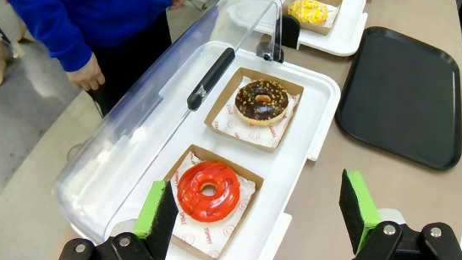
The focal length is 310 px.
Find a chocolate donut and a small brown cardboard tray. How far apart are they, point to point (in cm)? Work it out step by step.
Chocolate donut: at (262, 99), depth ≈ 53.6 cm
Small brown cardboard tray: at (293, 88), depth ≈ 55.8 cm
Gap across the image ≈ 6.2 cm
Depth gap = 55.8 - 53.6 = 2.2 cm
Distance = sqrt(gap across the image^2 + depth gap^2) = sqrt(6.2^2 + 2.2^2) = 6.6 cm
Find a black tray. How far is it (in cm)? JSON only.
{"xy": [399, 107], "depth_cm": 54.6}
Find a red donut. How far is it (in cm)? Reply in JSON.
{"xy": [206, 208], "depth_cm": 39.9}
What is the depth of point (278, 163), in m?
0.478
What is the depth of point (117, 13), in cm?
70.2
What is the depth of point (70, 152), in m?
1.526
